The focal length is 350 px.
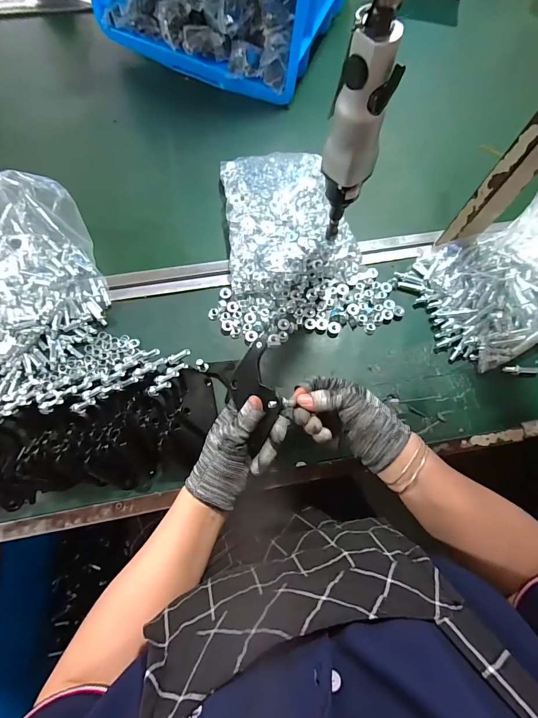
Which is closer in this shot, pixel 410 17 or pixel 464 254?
pixel 464 254

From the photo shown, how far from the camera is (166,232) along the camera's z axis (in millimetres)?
548

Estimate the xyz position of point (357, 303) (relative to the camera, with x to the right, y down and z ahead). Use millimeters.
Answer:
(128, -80, 505)

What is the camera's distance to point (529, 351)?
0.50m

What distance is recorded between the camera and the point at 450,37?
30.40 inches

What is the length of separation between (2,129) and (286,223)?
52.5cm

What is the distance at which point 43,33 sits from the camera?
2.332 feet

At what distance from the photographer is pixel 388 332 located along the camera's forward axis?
50.1cm

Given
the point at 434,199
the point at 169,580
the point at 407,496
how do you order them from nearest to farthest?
the point at 169,580 → the point at 407,496 → the point at 434,199

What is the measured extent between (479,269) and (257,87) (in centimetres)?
49.2

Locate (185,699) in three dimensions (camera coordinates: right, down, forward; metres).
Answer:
(-0.048, 0.196, 0.202)

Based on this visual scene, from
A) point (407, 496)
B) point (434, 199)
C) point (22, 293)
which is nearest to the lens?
point (407, 496)

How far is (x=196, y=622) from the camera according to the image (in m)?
0.25

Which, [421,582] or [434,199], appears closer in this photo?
[421,582]

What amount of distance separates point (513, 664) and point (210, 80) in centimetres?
85.2

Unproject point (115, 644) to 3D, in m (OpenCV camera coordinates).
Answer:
(-0.131, 0.244, 0.299)

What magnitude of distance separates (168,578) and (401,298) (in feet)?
1.48

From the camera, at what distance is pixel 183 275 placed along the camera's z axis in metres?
0.52

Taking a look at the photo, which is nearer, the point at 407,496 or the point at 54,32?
the point at 407,496

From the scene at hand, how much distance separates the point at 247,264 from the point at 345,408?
0.819ft

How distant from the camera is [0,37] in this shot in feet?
2.25

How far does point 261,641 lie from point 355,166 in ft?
1.33

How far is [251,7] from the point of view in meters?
0.59
